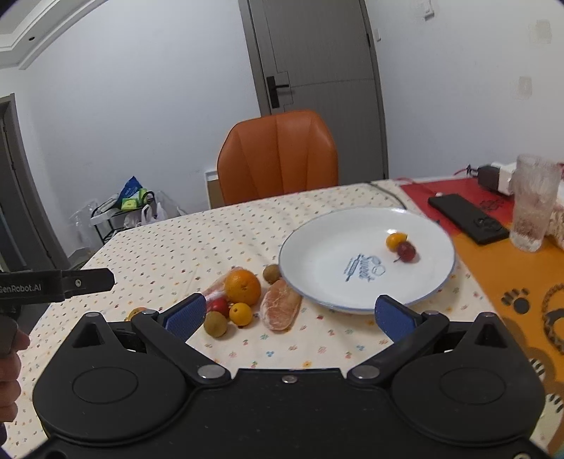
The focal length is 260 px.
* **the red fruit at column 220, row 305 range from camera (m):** 0.28
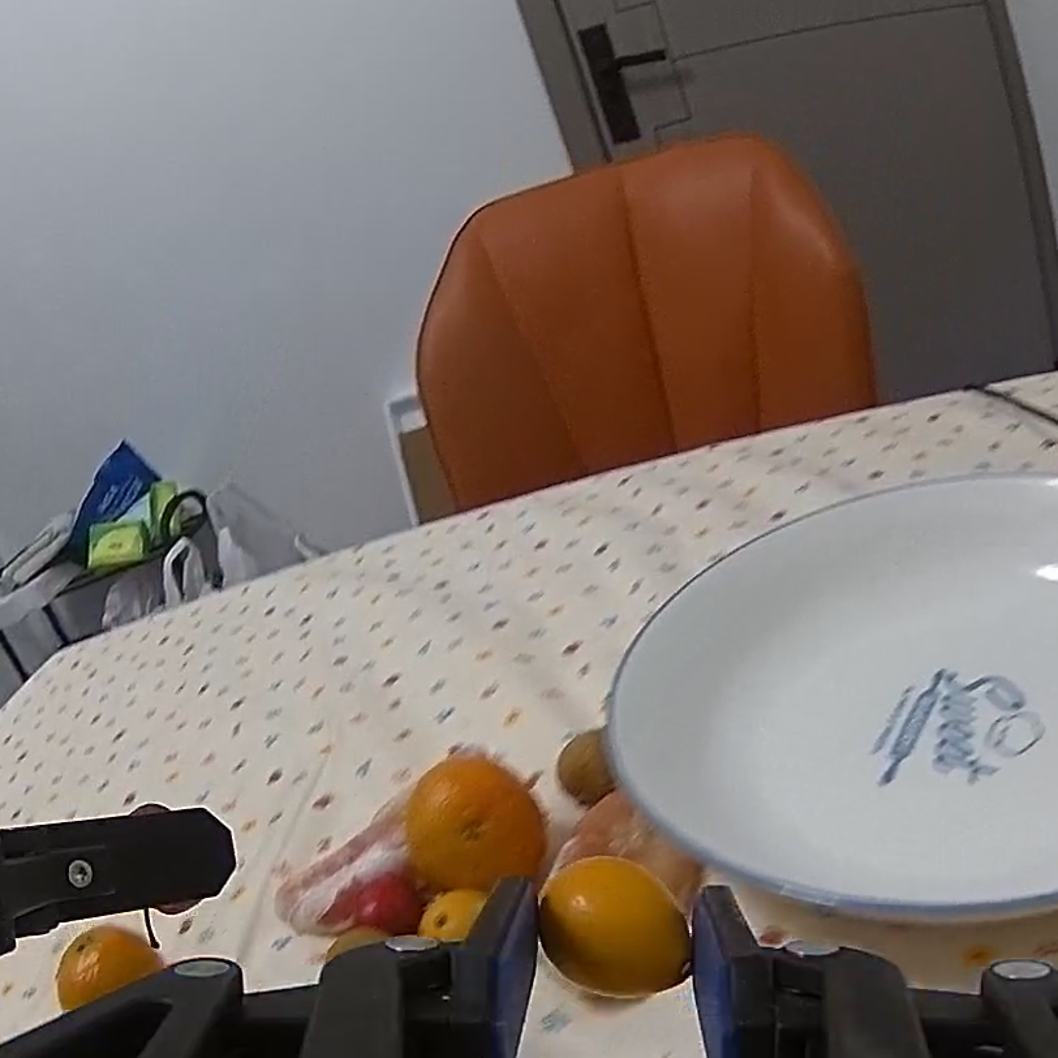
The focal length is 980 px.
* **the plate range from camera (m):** 0.29
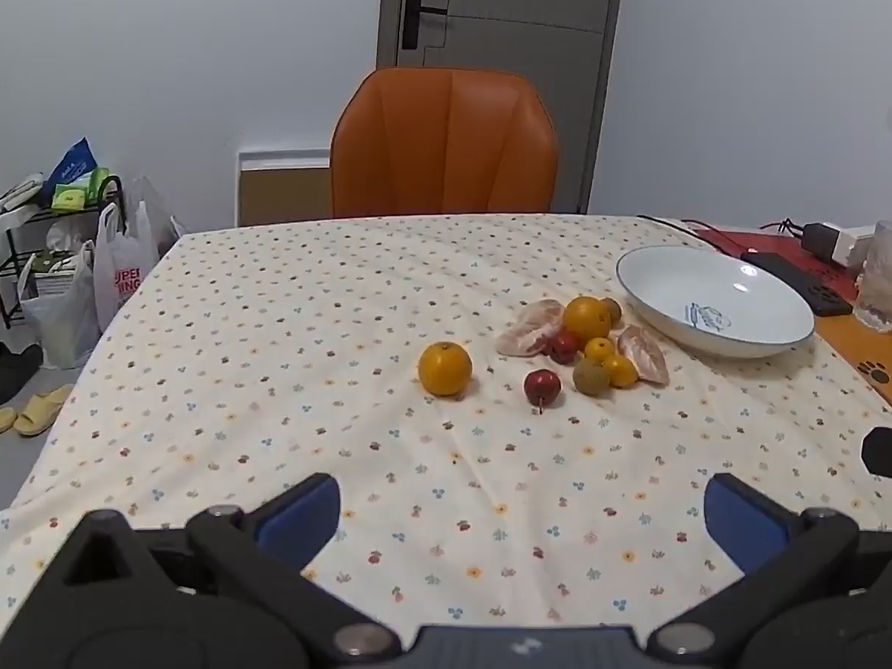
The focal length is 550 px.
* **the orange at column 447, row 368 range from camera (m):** 0.39
